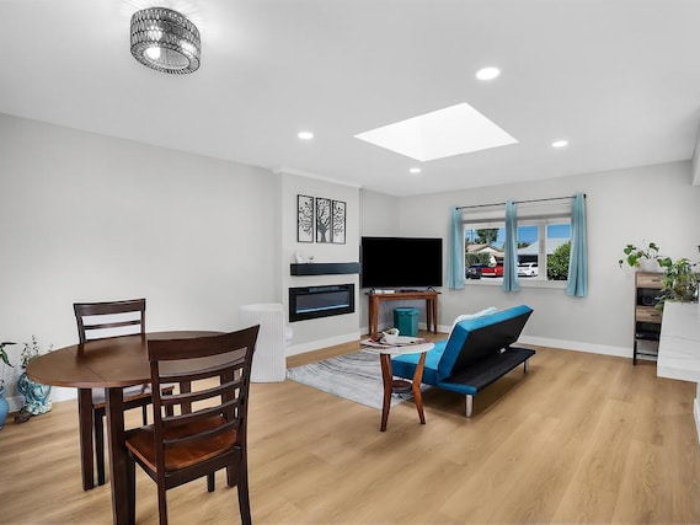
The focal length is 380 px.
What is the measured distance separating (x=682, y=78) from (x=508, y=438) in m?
2.69

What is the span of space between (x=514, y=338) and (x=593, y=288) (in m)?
1.80

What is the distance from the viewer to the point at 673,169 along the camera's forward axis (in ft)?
14.6

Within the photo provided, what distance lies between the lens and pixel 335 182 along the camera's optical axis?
5589 mm

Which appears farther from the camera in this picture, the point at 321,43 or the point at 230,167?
the point at 230,167

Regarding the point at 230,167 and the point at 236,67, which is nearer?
the point at 236,67

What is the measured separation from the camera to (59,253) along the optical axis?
3.50 meters

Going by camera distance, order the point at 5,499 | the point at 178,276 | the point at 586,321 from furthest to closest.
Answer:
the point at 586,321, the point at 178,276, the point at 5,499

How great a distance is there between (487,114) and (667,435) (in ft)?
9.08

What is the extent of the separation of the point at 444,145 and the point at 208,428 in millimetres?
3745

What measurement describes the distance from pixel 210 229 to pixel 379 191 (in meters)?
3.07

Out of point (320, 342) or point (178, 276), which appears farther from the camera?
point (320, 342)

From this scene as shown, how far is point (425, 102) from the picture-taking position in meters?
2.87

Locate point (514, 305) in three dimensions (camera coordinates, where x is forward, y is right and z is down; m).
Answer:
(5.67, 2.50, 0.65)

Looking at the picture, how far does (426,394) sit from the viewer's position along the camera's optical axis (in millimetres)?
3621

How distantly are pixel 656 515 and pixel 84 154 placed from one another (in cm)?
491

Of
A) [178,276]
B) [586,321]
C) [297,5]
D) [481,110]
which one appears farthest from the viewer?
[586,321]

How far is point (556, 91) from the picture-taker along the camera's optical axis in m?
2.65

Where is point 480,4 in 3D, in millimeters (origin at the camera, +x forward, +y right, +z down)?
(1746, 606, -1197)

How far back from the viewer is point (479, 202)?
6.09 meters

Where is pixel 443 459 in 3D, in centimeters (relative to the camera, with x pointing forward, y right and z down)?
(243, 60, 126)

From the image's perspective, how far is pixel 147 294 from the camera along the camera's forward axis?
3.99m

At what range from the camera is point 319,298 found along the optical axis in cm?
549
